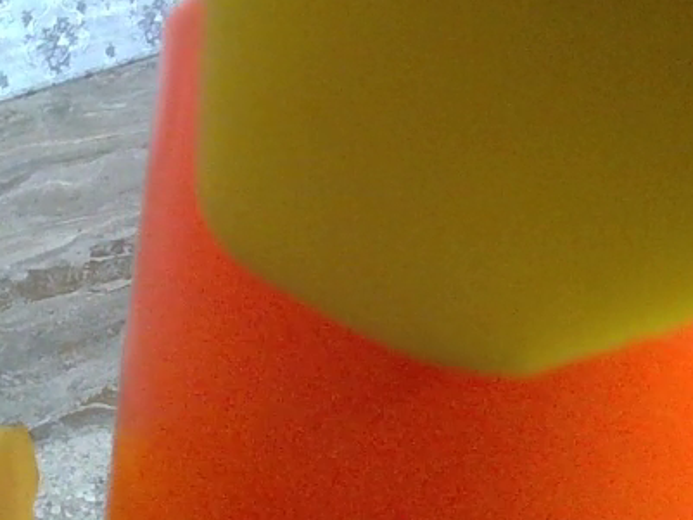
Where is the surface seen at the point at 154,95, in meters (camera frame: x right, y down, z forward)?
(-0.169, -0.144, 0.576)

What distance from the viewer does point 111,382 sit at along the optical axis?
0.311 meters

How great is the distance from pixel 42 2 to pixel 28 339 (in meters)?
0.335

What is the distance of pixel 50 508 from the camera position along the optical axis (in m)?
0.257

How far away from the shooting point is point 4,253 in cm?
37.1

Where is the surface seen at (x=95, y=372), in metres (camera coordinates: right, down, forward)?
(-0.118, 0.053, 0.314)

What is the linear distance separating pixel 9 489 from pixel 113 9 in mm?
596

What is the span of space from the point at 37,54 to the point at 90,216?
21.8 cm

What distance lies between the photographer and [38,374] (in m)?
0.307

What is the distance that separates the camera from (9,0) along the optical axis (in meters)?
0.498

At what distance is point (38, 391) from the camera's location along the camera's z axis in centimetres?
30.0

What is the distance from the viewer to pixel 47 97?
54.2 cm

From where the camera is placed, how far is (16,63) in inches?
20.70

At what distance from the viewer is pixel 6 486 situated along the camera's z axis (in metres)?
0.082

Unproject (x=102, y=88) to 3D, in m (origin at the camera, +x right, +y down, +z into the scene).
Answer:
(-0.214, -0.150, 0.571)
